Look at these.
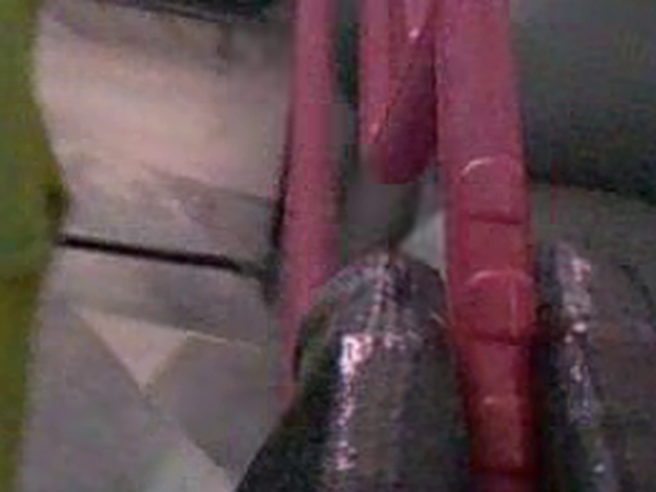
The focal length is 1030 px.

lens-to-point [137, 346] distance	110 centimeters.
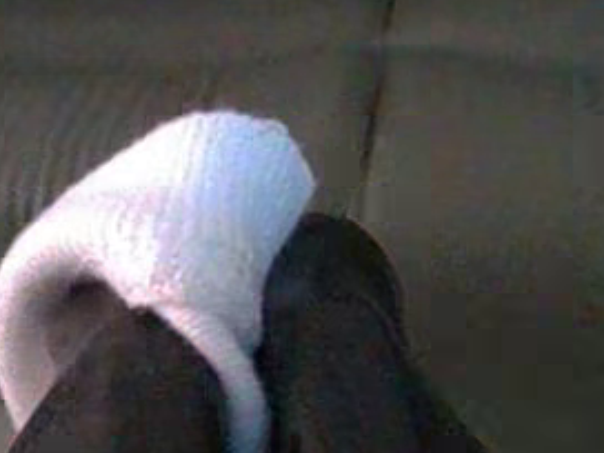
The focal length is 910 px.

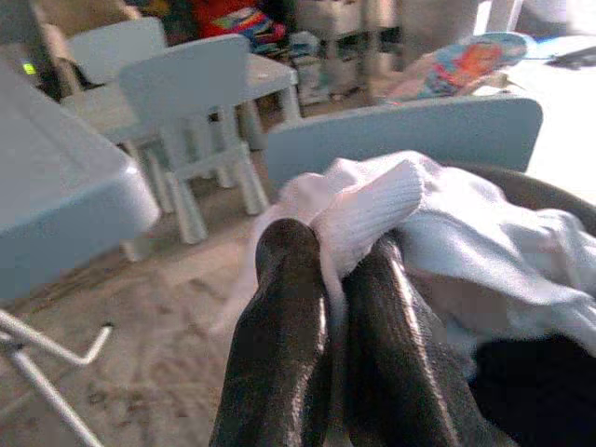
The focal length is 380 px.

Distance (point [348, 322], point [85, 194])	20 centimeters.
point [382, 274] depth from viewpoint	7 centimeters.
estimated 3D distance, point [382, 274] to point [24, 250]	21 centimeters.
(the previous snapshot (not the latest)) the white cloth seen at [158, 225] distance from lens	7 centimeters.
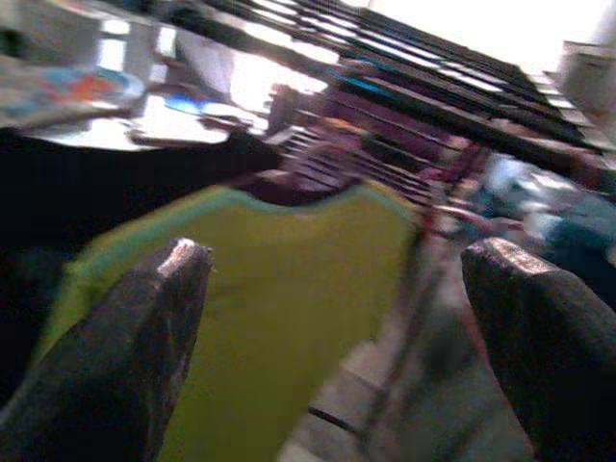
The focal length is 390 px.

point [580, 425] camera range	6 centimeters.
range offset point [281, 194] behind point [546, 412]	28 centimeters.
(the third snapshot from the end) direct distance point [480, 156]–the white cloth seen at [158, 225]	59 centimeters.
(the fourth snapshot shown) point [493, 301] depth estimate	8 centimeters.
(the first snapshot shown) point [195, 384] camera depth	108 centimeters.
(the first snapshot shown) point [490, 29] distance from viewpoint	9 centimeters.
